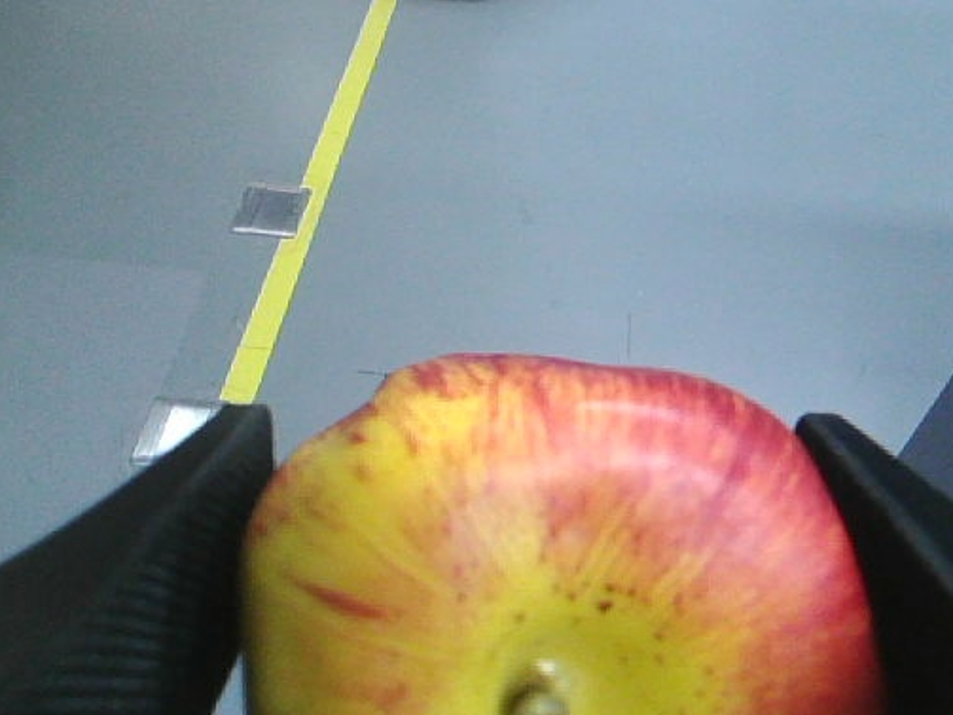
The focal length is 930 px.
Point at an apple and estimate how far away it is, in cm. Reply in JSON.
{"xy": [529, 543], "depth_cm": 9.2}
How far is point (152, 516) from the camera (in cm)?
8.7
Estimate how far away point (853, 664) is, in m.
0.093
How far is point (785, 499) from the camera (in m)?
0.098
